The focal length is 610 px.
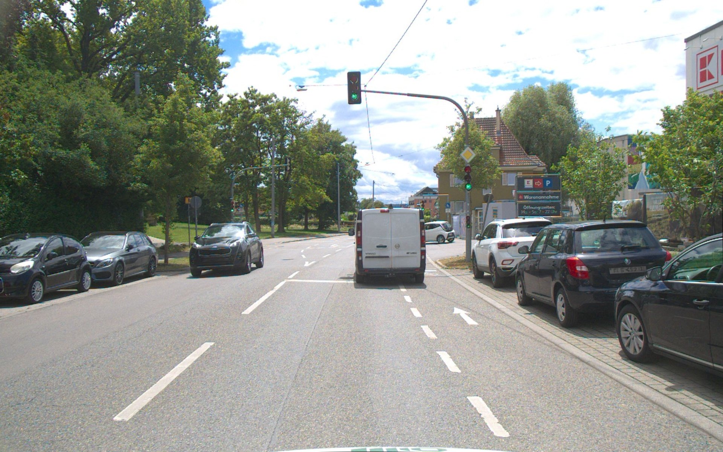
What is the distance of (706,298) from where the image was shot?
5.43 m

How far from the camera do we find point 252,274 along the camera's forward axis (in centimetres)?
1888

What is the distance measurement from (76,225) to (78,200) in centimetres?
303

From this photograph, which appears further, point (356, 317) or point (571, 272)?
point (356, 317)

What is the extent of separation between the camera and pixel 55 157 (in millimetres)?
20874

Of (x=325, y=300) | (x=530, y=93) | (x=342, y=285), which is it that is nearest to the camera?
(x=325, y=300)

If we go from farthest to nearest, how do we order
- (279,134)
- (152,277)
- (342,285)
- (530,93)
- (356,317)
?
(530,93) → (279,134) → (152,277) → (342,285) → (356,317)

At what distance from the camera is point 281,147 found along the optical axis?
75.0m

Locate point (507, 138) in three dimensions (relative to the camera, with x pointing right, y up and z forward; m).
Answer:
(15.09, 8.67, 65.74)

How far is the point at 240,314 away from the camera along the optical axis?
10.2m

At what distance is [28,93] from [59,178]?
3029 millimetres

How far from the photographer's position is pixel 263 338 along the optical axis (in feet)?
26.5

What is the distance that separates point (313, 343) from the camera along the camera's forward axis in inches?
307

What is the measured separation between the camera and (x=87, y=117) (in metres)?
22.6

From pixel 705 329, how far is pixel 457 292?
28.3ft

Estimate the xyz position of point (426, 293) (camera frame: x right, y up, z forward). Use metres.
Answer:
(1.34, -1.53, 13.71)

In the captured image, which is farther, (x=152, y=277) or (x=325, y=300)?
(x=152, y=277)

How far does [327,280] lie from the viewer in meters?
16.9

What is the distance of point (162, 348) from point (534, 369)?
14.8 ft

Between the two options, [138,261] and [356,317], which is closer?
[356,317]

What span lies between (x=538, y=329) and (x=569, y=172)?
580 inches

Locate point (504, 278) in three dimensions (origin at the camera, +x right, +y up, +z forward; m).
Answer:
(3.23, -1.26, 14.35)

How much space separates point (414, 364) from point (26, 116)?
64.4ft
